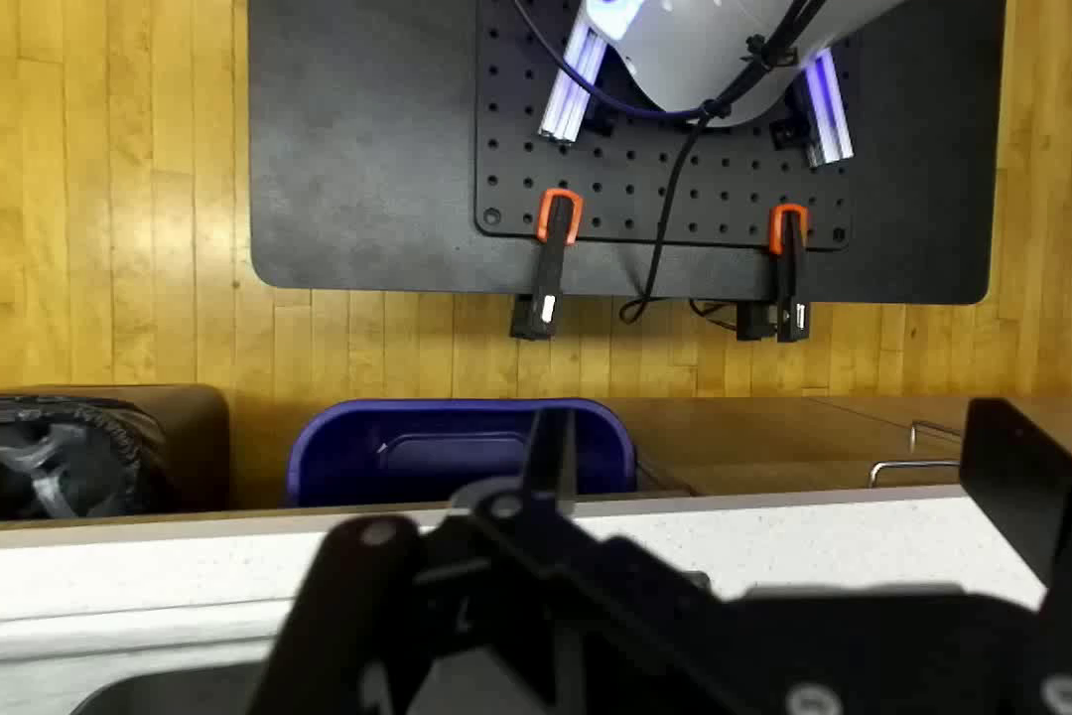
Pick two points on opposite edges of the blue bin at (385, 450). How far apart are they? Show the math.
True span: about 36.3 cm
Edges: (291, 455), (629, 440)
Apparent span = sqrt((629 - 291)^2 + (455 - 440)^2) = 338 px
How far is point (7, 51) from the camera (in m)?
1.04
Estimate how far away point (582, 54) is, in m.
0.50
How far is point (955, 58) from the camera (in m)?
0.60
